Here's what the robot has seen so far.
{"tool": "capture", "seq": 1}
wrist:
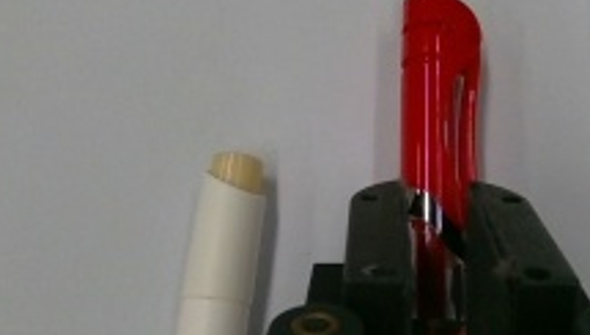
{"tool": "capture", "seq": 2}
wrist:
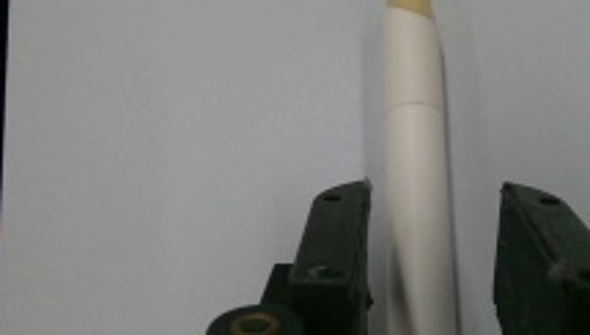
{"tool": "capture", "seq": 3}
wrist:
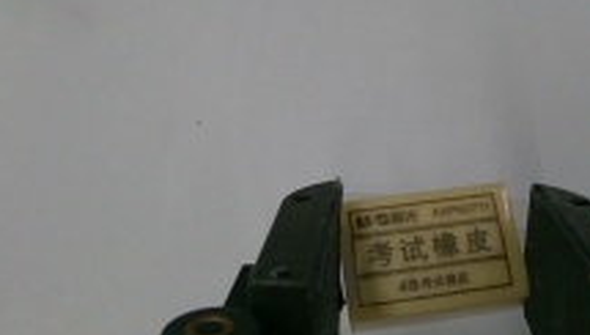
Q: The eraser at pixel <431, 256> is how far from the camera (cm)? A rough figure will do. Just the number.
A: 9
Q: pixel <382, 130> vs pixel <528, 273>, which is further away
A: pixel <382, 130>
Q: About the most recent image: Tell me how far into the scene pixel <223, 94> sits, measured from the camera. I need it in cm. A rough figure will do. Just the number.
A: 18
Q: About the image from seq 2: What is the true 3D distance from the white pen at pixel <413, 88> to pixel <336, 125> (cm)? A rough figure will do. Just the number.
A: 2
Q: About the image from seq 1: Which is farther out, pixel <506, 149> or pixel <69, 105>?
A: pixel <69, 105>
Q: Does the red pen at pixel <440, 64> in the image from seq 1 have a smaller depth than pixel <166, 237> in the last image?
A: Yes.
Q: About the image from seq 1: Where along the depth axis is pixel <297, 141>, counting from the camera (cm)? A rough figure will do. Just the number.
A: 13
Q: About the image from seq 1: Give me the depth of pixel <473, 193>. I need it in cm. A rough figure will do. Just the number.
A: 9
